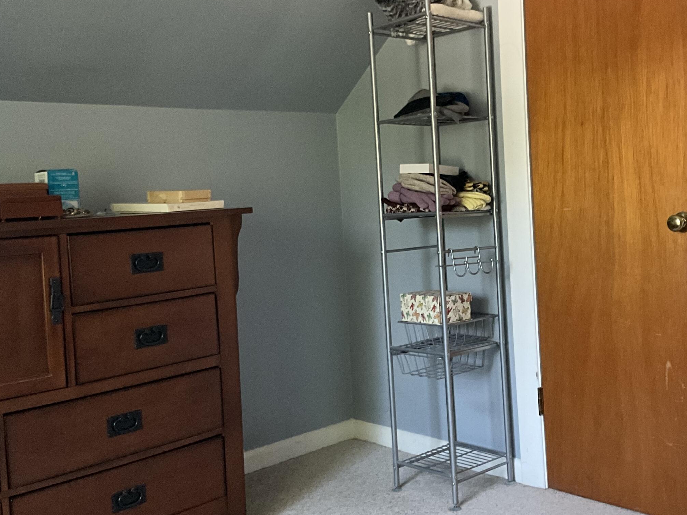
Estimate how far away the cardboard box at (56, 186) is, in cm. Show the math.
Edges: (34, 180), (78, 180)
Real span ≈ 13.1 cm
Span in the image = 78 - 34 = 44 px
Focal length ≈ 850 px
Distance from the camera = focal length · real span / span in the image = 850 · 13.1 / 44 = 253.1 cm
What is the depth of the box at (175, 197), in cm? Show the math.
Edges: (147, 197), (211, 195)
Real span ≈ 20.7 cm
Span in the image = √((211 - 147)² + (197 - 195)²) = 64 px
Distance from the camera = focal length · real span / span in the image = 850 · 20.7 / 64 = 274.9 cm
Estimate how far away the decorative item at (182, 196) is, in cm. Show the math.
Edges: (147, 197), (211, 195)
Real span ≈ 20.7 cm
Span in the image = √((211 - 147)² + (197 - 195)²) = 64 px
Distance from the camera = focal length · real span / span in the image = 850 · 20.7 / 64 = 274.9 cm
